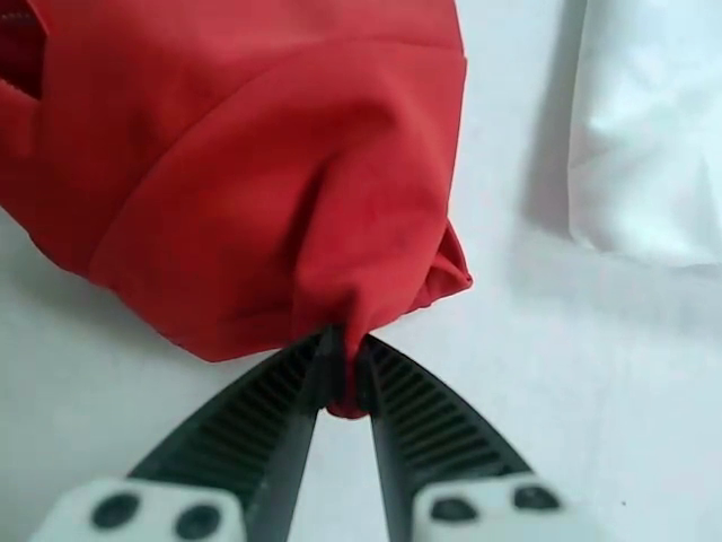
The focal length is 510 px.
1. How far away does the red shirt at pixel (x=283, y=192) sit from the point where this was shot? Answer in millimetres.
133 millimetres.
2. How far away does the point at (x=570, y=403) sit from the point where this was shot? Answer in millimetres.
177 millimetres.
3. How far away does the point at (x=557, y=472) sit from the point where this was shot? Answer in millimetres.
174 millimetres.
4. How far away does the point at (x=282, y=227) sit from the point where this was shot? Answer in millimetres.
134 millimetres.
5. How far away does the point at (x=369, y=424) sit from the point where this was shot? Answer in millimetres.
171 millimetres.
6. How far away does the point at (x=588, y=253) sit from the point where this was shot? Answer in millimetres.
183 millimetres.
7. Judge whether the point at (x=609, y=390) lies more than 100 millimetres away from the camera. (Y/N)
Y.
